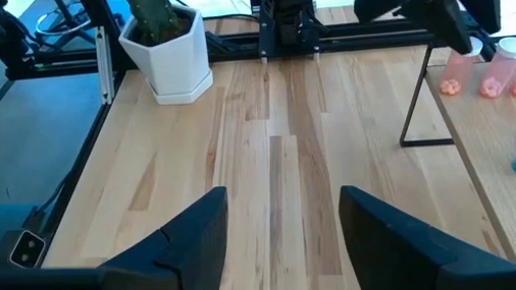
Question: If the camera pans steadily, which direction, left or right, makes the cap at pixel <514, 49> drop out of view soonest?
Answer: left

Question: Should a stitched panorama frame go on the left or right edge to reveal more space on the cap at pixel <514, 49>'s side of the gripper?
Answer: right

